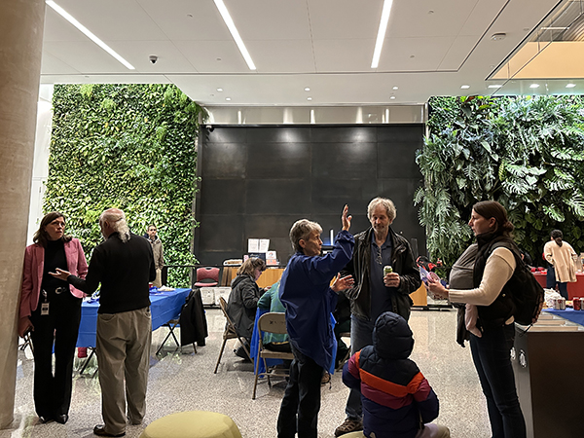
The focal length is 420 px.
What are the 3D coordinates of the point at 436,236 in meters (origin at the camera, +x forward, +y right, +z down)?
(10.26, 3.54, 0.42)

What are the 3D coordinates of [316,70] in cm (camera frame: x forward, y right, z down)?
(853, 51, -302)

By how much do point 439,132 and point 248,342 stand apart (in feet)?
27.8

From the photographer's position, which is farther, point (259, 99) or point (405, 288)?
point (259, 99)

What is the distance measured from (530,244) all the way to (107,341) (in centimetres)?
1026

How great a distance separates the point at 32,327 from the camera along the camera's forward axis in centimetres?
329

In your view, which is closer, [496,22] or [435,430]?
[435,430]

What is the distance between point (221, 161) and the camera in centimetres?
1150

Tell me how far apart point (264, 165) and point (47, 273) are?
27.5 ft

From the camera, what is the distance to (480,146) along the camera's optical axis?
34.0 ft

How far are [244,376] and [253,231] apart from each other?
274 inches

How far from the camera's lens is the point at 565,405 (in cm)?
255

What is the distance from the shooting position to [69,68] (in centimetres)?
863

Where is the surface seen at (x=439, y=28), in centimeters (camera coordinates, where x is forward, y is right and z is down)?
(662, 233, -301)

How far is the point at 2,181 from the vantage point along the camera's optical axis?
3109 mm

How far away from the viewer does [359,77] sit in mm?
8938

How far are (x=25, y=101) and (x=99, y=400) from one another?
261cm

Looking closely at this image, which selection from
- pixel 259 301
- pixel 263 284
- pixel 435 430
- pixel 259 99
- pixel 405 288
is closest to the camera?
pixel 435 430

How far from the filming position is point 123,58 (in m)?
8.03

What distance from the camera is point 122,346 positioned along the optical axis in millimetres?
3084

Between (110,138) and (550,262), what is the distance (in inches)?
418

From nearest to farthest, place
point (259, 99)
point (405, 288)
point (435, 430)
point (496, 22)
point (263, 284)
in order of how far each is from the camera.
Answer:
point (435, 430), point (405, 288), point (496, 22), point (263, 284), point (259, 99)

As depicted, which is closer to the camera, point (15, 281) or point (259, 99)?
point (15, 281)
